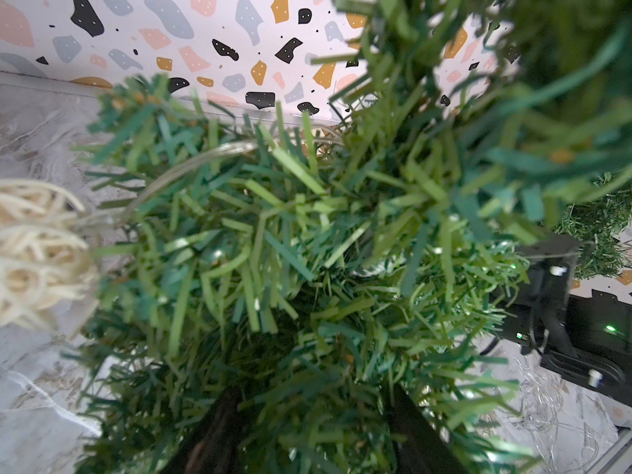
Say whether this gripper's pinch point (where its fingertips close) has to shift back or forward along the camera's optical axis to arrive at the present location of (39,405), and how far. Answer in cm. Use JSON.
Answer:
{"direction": "forward", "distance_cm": 15.6}

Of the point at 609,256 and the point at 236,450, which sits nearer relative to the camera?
the point at 236,450

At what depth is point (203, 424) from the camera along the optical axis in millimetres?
69

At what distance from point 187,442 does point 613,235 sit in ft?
1.534

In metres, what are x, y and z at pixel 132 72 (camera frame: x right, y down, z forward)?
(-0.286, -0.239, 0.421)

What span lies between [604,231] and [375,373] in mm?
403

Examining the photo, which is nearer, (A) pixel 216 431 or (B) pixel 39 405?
(A) pixel 216 431

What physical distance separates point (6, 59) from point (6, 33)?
40mm

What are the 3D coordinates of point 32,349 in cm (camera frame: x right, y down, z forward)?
(-28.7, 10.6, 26.3)

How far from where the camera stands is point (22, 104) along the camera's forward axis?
352mm

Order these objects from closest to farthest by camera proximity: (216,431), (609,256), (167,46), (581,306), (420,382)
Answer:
1. (216,431)
2. (420,382)
3. (581,306)
4. (609,256)
5. (167,46)

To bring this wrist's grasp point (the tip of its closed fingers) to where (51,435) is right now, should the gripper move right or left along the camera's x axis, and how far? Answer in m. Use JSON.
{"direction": "left", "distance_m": 0.252}

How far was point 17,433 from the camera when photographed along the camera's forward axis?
23.7 cm

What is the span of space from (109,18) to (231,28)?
0.153 m

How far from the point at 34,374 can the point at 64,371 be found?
0.023m

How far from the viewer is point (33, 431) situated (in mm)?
242

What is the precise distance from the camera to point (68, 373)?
0.266 meters

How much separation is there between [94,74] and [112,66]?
0.031 m

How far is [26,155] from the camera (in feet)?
1.082

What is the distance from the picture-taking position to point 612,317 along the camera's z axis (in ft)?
0.831

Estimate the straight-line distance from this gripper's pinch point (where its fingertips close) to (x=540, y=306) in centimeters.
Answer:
26.2

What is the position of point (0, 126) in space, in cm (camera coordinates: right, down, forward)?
(-39.2, -12.8, 33.2)

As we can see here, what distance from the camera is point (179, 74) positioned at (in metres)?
0.440

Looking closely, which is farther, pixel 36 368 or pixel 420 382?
pixel 36 368

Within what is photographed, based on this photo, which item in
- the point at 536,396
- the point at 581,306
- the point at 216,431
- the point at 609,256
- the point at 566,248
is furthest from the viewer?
the point at 536,396

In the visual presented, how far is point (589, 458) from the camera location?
485 mm

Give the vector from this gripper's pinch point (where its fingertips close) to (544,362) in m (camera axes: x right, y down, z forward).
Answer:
(0.224, 0.062, 0.163)
